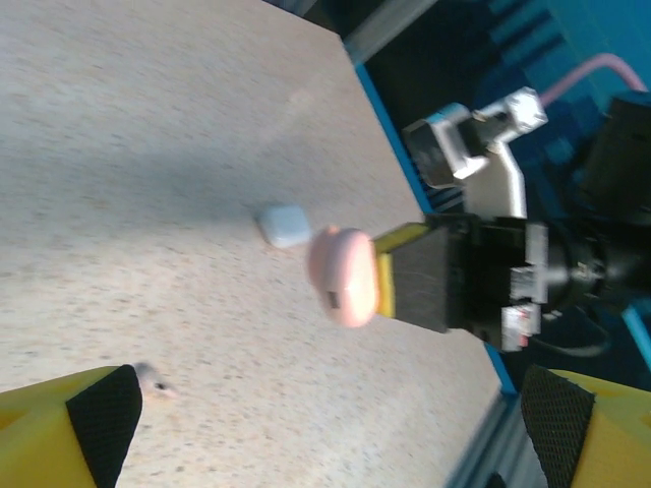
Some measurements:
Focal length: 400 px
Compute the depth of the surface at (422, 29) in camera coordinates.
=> 72.5 cm
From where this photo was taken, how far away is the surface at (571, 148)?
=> 61.3 cm
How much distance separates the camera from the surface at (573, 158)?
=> 61.2 cm
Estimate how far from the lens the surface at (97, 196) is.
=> 29.8 cm
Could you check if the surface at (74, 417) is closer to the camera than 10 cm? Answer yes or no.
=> yes
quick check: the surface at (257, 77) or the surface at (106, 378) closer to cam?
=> the surface at (106, 378)
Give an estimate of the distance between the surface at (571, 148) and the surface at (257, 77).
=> 48.7 cm
